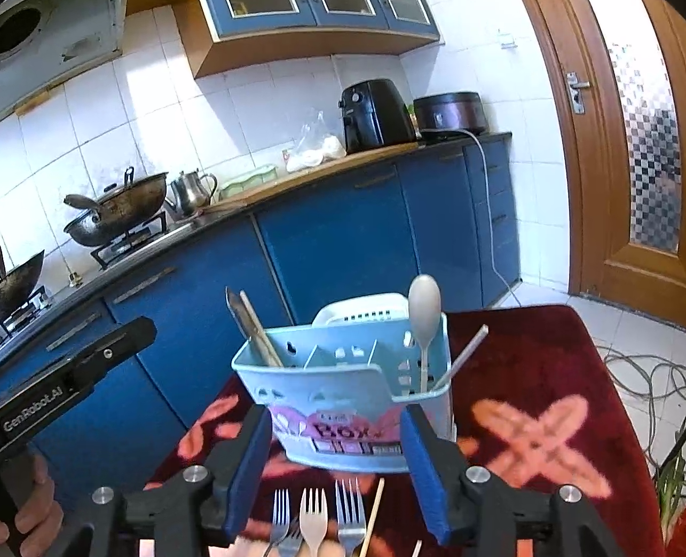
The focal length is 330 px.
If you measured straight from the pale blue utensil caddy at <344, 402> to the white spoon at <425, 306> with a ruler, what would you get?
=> 103 millimetres.
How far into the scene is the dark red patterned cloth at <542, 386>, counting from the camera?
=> 317 millimetres.
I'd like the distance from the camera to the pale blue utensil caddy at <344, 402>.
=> 251 millimetres.
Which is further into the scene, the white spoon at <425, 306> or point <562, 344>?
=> Point <562, 344>.
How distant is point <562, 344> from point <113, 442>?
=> 927 millimetres.
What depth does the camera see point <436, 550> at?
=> 185 millimetres.
